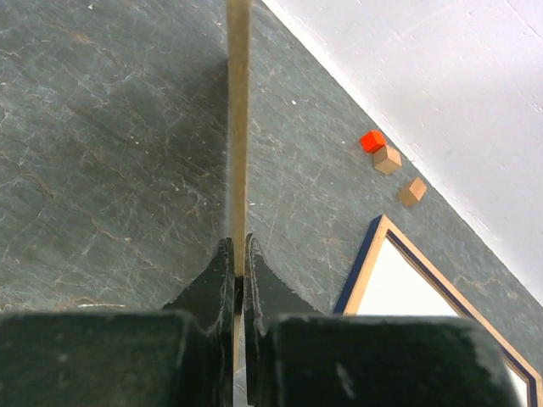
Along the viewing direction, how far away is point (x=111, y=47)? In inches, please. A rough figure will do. 15
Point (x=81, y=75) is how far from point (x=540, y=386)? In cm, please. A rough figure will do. 71
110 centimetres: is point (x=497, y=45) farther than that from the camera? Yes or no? no
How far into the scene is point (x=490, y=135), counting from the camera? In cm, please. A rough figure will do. 62
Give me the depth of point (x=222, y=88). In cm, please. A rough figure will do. 46
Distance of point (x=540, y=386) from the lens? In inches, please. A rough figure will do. 21
